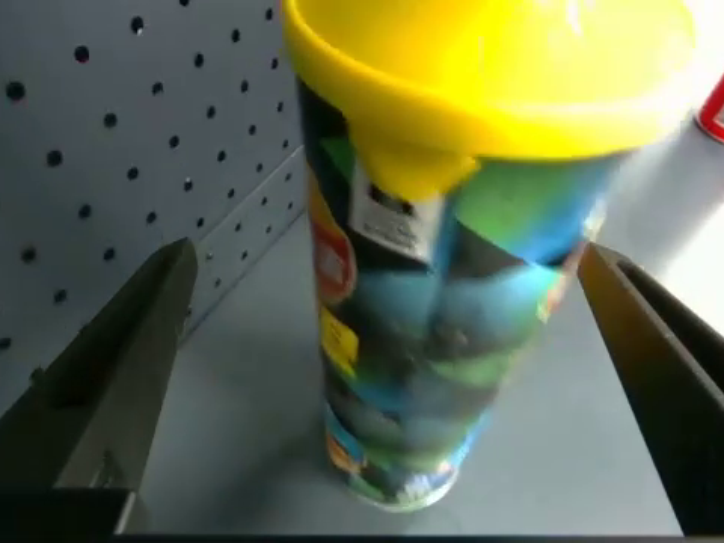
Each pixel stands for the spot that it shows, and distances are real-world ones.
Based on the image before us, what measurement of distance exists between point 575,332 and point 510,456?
0.305ft

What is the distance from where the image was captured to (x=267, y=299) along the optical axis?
30.3 centimetres

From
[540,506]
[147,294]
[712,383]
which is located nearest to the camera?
[712,383]

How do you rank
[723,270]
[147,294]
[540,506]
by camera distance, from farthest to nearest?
[723,270]
[540,506]
[147,294]

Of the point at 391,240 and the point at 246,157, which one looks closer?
the point at 391,240

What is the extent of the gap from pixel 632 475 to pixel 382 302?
0.20 metres

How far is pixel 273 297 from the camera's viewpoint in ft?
1.00

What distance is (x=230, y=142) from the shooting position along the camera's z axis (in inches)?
9.64

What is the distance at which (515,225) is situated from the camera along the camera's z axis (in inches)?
3.33

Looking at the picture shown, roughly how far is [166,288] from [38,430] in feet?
0.14

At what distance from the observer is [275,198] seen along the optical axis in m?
0.30

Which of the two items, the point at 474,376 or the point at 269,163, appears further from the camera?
the point at 269,163

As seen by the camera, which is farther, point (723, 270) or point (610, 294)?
point (723, 270)

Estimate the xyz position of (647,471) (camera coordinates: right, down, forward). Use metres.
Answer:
(0.139, 0.097, 0.238)

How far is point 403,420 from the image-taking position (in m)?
0.15

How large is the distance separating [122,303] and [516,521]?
0.666 ft

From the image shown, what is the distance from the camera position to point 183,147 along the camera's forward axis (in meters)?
0.22

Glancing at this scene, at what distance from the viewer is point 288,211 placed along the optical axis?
0.33m

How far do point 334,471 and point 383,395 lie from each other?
123 mm

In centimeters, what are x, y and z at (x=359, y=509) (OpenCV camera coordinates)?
(-0.1, 11.2, 22.9)

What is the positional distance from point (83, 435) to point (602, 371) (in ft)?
0.89

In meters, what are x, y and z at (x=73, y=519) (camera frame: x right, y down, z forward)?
(-0.037, 0.032, 0.062)

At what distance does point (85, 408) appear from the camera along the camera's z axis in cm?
7.7
